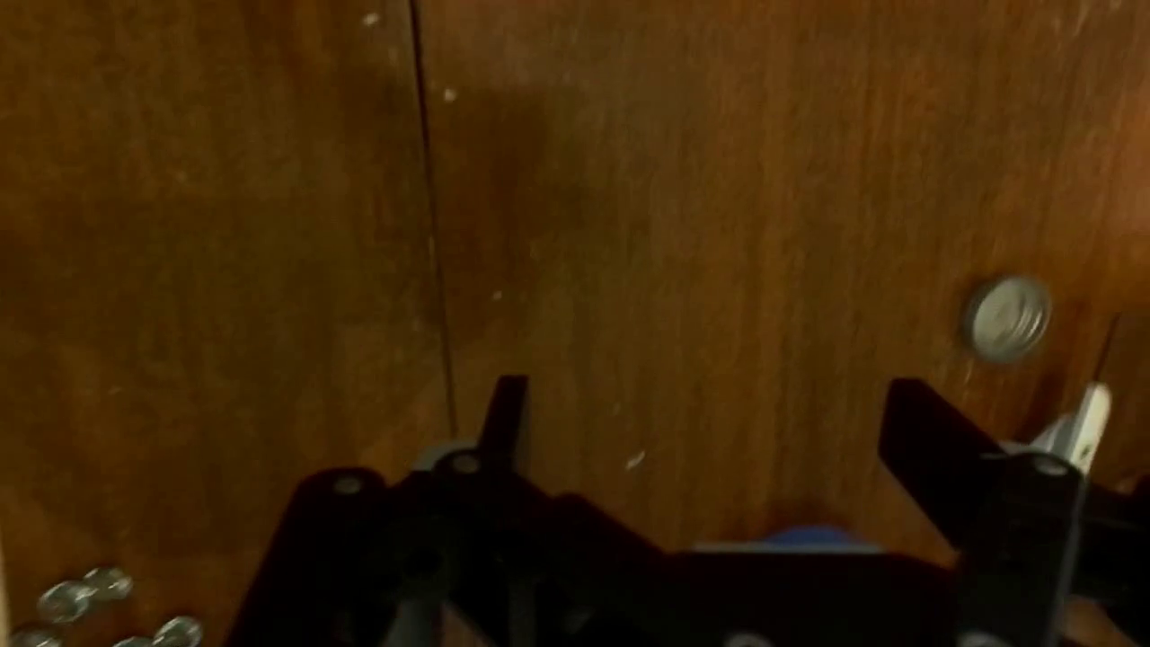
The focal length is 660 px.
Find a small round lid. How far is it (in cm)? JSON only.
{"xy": [1007, 318], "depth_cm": 34.6}
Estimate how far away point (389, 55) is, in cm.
25.9
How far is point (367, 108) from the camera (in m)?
0.264
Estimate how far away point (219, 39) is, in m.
0.248
